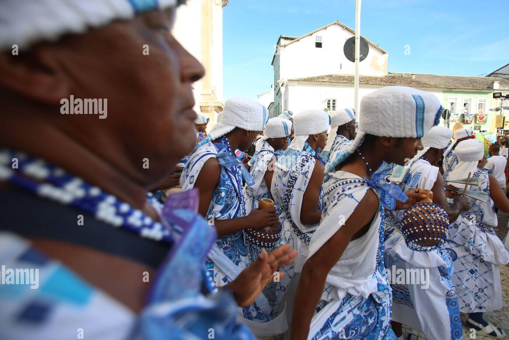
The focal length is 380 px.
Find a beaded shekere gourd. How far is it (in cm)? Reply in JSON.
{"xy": [424, 224], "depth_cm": 158.3}
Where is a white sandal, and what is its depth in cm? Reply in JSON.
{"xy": [488, 330], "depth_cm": 237.0}
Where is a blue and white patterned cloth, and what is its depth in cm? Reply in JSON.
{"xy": [430, 266], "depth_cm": 183.9}
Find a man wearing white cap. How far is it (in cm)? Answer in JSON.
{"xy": [361, 229], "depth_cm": 134.5}
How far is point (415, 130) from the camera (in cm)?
129.3
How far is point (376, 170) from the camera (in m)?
1.388
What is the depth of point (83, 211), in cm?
56.1
